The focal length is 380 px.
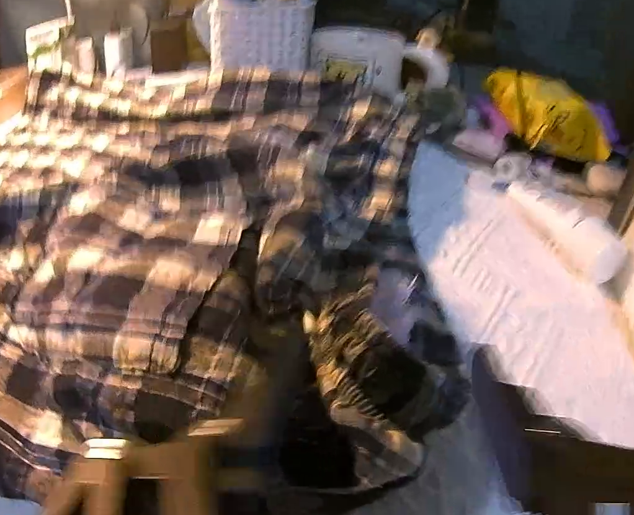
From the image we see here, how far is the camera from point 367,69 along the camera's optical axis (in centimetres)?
32.7

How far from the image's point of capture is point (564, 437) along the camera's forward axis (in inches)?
2.39

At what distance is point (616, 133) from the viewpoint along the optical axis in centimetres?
33.0

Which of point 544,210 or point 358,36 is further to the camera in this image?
point 358,36

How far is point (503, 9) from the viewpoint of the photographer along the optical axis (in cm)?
39.7

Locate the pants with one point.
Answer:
[95,229]

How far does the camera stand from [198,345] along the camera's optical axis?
122 mm

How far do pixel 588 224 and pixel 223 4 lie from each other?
34.6 centimetres

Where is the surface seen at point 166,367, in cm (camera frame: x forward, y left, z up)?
(11.5, 5.0, -3.5)

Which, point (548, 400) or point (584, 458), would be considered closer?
point (584, 458)

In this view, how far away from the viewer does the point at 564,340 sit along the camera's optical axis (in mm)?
161

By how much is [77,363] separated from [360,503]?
0.366 ft

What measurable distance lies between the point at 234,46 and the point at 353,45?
0.11m

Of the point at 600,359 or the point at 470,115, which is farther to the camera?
the point at 470,115

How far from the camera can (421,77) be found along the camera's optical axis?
1.155ft

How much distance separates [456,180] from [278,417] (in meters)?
0.24

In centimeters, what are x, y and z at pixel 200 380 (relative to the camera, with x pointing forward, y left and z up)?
(11.5, 3.9, -3.9)

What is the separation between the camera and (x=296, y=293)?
14.0 centimetres
